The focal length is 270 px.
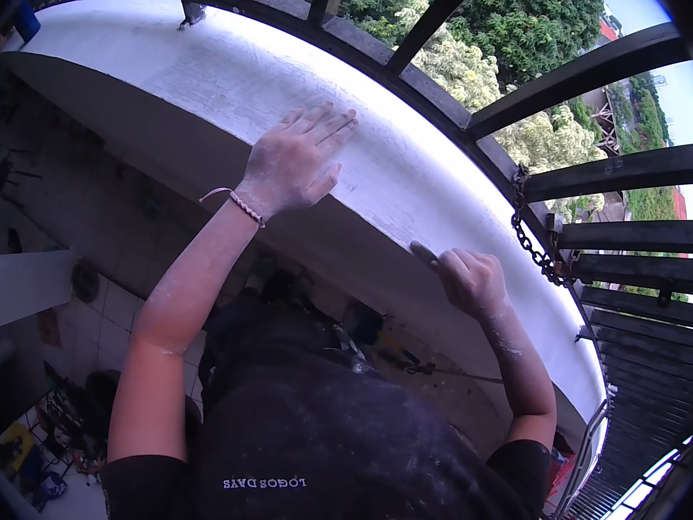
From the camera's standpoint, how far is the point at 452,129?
0.271m

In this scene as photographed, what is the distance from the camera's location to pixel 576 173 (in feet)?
0.699

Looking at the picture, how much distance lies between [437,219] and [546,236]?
17.9 centimetres

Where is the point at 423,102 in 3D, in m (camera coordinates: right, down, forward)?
(0.090, -0.181, 0.259)

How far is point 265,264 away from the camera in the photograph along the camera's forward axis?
1347 mm

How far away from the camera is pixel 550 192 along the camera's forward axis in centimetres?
25.1

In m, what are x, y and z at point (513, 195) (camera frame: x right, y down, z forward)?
(0.220, -0.084, 0.293)

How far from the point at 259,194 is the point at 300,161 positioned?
58 millimetres

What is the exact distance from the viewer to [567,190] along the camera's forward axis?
22.9cm

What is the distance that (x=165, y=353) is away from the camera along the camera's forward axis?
0.227 m

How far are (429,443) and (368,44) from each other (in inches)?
16.12

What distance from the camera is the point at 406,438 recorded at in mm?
189

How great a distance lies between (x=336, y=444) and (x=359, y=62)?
379 millimetres

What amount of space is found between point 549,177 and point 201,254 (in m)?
0.427

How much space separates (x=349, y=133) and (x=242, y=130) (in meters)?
0.135

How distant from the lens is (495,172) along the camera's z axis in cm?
28.9

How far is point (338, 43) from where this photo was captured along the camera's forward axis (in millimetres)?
229

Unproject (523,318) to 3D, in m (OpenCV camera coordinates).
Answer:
(0.361, 0.118, 0.446)
